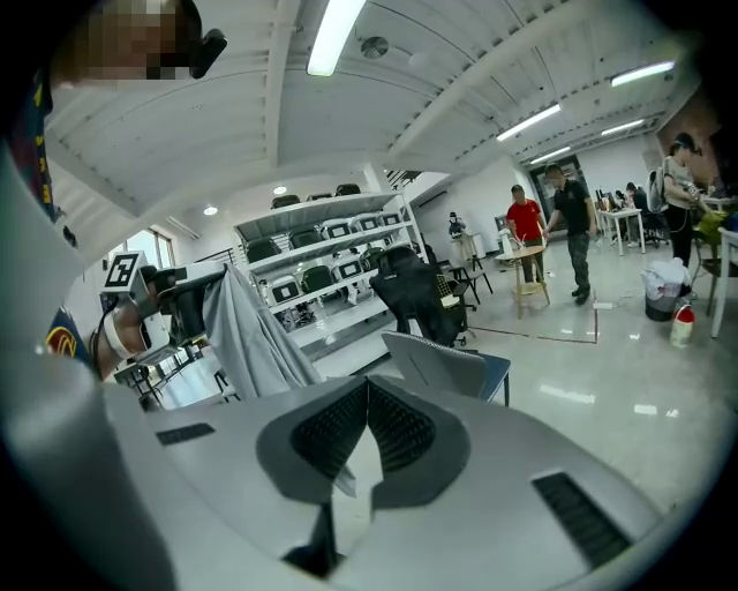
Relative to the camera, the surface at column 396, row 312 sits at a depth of 140.2 centimetres.
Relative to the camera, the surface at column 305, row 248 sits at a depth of 157.8 centimetres.
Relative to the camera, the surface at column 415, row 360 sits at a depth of 62.9 centimetres.
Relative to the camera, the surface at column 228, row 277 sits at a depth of 23.2 centimetres.
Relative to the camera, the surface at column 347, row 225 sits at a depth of 188.0 centimetres.
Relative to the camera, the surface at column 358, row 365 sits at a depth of 177.6 centimetres.
